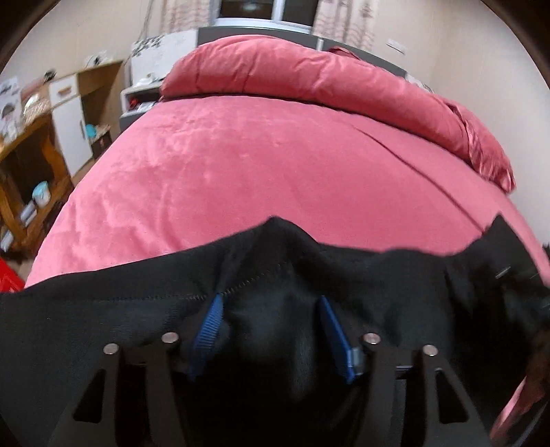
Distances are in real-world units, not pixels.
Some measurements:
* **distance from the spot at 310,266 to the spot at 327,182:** 0.127 m.
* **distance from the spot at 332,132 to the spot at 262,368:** 0.374 m.
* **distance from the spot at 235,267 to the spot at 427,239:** 0.199 m.
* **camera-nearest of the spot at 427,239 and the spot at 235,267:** The spot at 235,267.
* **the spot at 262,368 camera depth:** 0.091 m.
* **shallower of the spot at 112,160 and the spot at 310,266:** The spot at 310,266.
